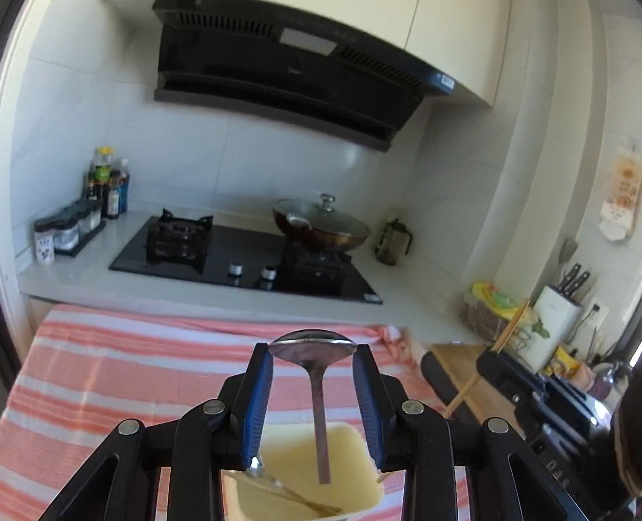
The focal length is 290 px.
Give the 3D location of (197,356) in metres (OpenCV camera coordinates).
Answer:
(-0.236, 0.181, 0.496)

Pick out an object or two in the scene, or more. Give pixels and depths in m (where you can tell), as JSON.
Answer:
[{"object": "lidded wok", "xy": [321, 229], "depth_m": 0.767}, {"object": "gas hob", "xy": [242, 258]}, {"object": "metal spoon", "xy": [313, 349], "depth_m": 0.122}, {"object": "cream rectangular container", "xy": [355, 500], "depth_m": 0.255}]

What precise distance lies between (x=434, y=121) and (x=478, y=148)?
0.316 m

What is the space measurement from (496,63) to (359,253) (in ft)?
3.161

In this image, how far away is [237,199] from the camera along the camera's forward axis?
107.6 centimetres

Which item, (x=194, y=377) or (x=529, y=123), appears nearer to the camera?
(x=194, y=377)

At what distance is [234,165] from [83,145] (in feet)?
1.874

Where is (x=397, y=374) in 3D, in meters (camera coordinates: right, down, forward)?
(0.183, 0.264, 0.627)

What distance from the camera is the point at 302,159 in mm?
1078

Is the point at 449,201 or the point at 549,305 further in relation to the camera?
the point at 449,201

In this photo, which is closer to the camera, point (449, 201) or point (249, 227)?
point (449, 201)

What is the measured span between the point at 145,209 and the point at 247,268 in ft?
1.860

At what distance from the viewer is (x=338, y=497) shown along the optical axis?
0.275 m

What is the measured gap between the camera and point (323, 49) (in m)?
0.695

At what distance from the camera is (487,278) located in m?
0.912

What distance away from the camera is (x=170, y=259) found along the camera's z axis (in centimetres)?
69.6

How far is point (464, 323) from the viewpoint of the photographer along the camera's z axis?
879mm

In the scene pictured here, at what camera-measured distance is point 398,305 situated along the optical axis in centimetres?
85.4
